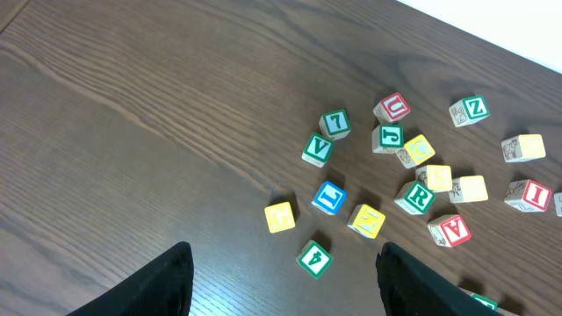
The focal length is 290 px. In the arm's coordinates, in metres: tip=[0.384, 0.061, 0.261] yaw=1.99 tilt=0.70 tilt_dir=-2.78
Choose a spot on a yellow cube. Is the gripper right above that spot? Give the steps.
Yellow cube: pixel (279, 218)
Where the gripper would land: (272, 237)
Error right in the image ≈ 0.008 m
Error up in the image ≈ 0.023 m
Image right, in the arm's axes = (cos(yaw), sin(yaw)) = (cos(1.99), sin(1.99)) = (-0.407, 0.913)
Image up, in the arm's axes = (-sin(yaw), cos(yaw)) = (-0.913, -0.407)
Move = error right * image right + error up * image up = 0.008 * (-0.407, 0.913) + 0.023 * (-0.913, -0.407) = (-0.024, -0.002) m
New position = tip + move = (0.384, 0.061) + (-0.024, -0.002) = (0.360, 0.059) m
Length of the move = sqrt((-0.024)^2 + (-0.002)^2) = 0.024 m
Lined up (within 0.02 m)? 0.024 >= 0.02, so no
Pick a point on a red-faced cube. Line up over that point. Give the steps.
Red-faced cube: pixel (448, 227)
Where the gripper would land: (272, 237)
Error right in the image ≈ 0.205 m
Error up in the image ≈ 0.011 m
Image right, in the arm's axes = (cos(yaw), sin(yaw)) = (cos(1.99), sin(1.99)) = (-0.407, 0.913)
Image up, in the arm's axes = (-sin(yaw), cos(yaw)) = (-0.913, -0.407)
Move = error right * image right + error up * image up = 0.205 * (-0.407, 0.913) + 0.011 * (-0.913, -0.407) = (-0.093, 0.183) m
New position = tip + move = (0.384, 0.061) + (-0.093, 0.183) = (0.291, 0.244) m
Length of the move = sqrt((-0.093)^2 + 0.183^2) = 0.205 m
Lined up before moving (within 0.02 m)? 0.205 >= 0.02, so no
